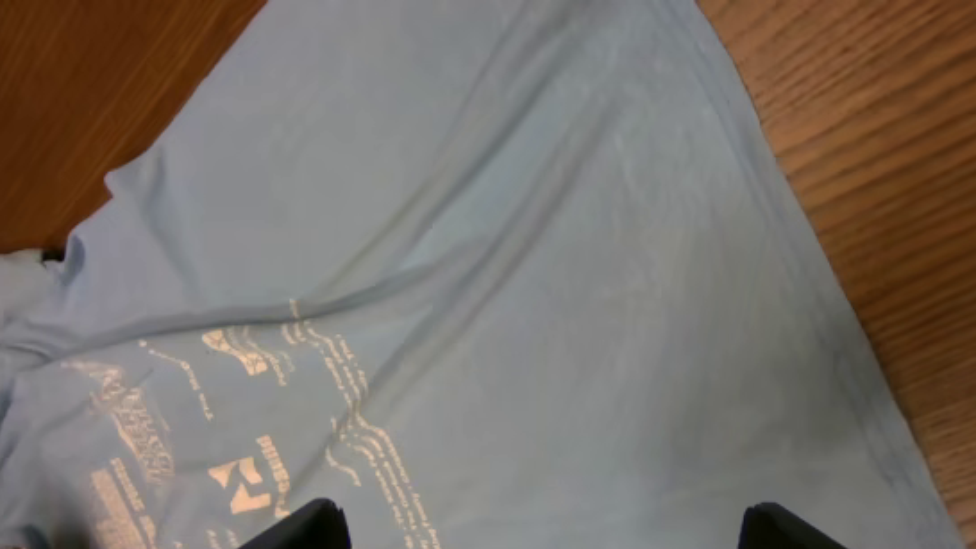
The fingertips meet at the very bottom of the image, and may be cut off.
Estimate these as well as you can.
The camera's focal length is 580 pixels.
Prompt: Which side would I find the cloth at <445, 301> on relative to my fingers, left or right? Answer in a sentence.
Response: For the cloth at <445, 301>, it's left.

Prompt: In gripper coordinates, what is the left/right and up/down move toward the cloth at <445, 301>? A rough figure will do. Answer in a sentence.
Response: Move 2 inches left and 2 inches down.

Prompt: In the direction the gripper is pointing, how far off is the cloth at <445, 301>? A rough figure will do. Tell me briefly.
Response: Estimated 8 inches.

